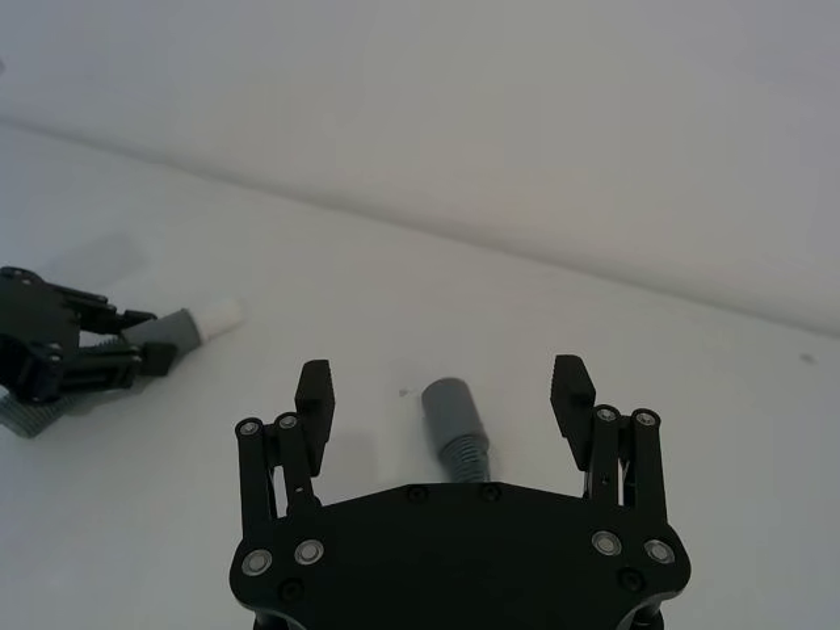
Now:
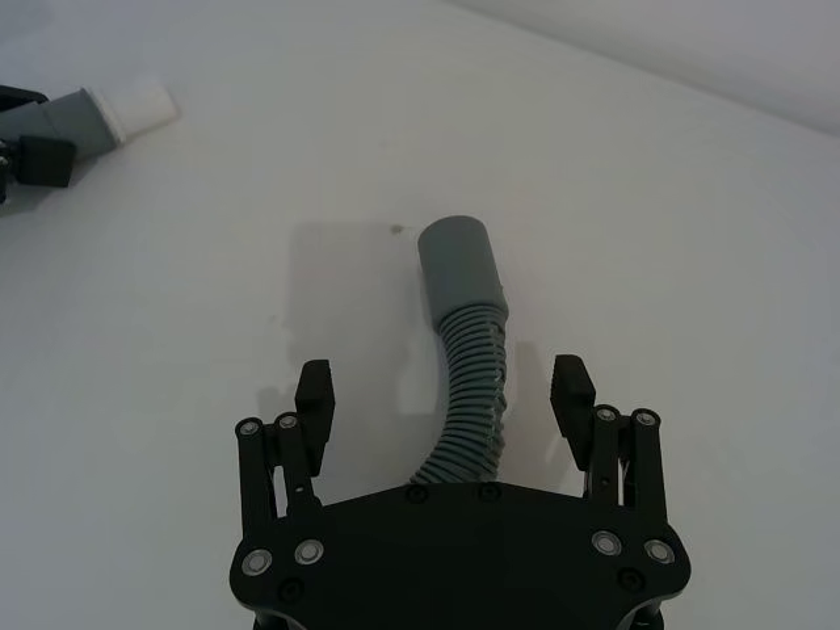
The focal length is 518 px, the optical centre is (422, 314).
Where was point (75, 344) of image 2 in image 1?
[172, 489]
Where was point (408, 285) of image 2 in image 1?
[415, 432]
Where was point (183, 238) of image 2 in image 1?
[250, 407]
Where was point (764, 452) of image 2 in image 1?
[687, 535]
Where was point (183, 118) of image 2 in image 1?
[246, 323]
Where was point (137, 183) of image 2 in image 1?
[215, 370]
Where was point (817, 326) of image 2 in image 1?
[715, 442]
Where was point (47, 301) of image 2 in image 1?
[151, 458]
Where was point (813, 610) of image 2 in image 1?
out of view
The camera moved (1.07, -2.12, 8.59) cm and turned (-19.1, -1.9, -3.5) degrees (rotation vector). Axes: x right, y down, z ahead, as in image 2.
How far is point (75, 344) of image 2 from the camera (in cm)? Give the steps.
Same point in image 1: (172, 489)
Lens distortion: small
Without the rotation = (172, 489) rotated by (19.1, 1.9, 3.5) degrees = (200, 295)
Shift in x = 200 - 75 = 125 px
Pixels from centre = 200 - 422 = -222 px
Depth = (focal length * move right - pixels from centre * move ahead) / shift = (518 * 1.07 - (-222) * 8.59) / 125 = (554.26 - (-1906.98)) / 125 = 2461.24 / 125 = 19.7 cm
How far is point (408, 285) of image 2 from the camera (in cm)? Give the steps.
Same point in image 1: (415, 432)
Lens distortion: small
Without the rotation = (415, 432) rotated by (19.1, 1.9, 3.5) degrees = (430, 257)
Shift in y = 257 - 285 = -28 px
Pixels from centre = 257 - 314 = -57 px
Depth = (focal length * move down - pixels from centre * move ahead) / shift = (518 * (-2.12) - (-57) * 8.59) / (-28) = (-1098.16 - (-489.63)) / (-28) = -608.53 / (-28) = 21.7 cm
